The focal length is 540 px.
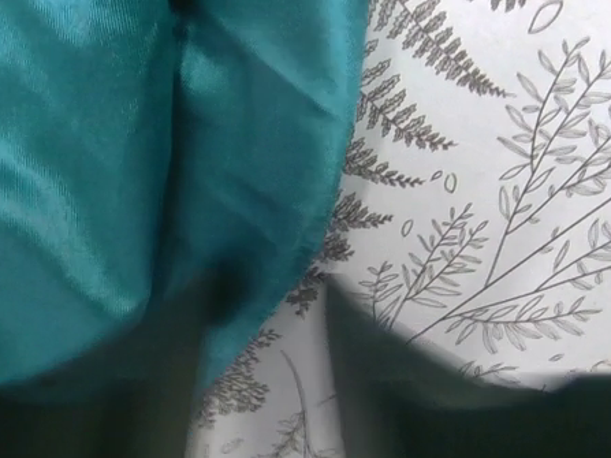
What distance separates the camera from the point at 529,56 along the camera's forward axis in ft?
0.45

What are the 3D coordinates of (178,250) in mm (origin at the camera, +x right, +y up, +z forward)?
(-35, -6, 146)

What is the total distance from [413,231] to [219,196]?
55mm

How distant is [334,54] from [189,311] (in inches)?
2.50

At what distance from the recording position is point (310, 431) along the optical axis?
9.5 centimetres

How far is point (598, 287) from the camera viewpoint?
154mm

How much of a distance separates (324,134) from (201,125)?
0.100ft

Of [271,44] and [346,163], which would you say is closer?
[271,44]

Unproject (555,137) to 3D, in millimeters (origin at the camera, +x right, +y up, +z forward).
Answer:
(64, 24, 142)

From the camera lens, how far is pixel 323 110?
0.401ft

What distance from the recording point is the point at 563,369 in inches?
6.40

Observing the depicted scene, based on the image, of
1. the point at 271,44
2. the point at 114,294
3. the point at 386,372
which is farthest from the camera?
the point at 114,294

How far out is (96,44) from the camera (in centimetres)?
11.9

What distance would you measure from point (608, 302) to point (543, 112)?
5.8 cm

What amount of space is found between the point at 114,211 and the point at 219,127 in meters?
0.04

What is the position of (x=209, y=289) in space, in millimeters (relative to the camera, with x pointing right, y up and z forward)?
(-23, -14, 125)

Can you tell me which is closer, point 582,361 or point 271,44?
point 271,44

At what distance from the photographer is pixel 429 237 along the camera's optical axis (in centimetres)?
15.2

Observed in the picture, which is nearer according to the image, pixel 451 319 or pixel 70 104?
pixel 70 104

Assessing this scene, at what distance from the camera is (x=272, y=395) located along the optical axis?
0.17 metres

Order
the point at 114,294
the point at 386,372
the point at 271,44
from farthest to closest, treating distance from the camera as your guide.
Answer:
1. the point at 114,294
2. the point at 271,44
3. the point at 386,372

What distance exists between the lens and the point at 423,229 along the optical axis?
0.15 metres

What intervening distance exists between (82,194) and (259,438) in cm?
10.0
